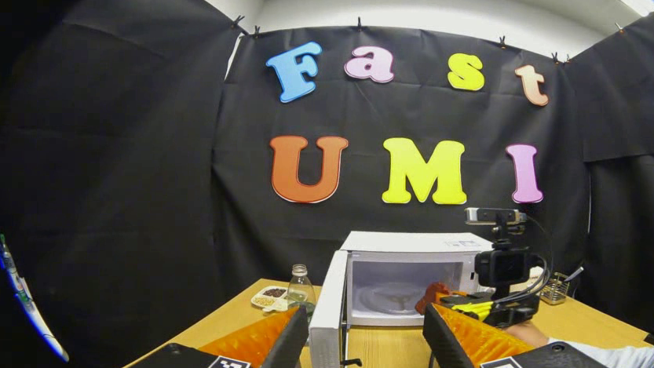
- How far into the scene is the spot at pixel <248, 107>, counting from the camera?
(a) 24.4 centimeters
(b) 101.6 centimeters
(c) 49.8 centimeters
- (b)
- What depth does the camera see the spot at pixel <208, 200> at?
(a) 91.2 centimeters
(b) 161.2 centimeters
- (a)
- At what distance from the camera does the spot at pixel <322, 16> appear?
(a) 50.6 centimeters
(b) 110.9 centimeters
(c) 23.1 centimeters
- (b)
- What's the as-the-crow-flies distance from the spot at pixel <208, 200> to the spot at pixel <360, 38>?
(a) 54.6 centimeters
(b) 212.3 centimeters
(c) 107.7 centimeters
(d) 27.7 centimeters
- (c)
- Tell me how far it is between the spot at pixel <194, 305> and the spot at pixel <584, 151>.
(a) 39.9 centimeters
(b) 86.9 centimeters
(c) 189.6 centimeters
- (c)
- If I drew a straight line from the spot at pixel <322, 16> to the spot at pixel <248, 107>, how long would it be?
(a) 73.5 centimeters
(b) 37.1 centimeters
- (a)
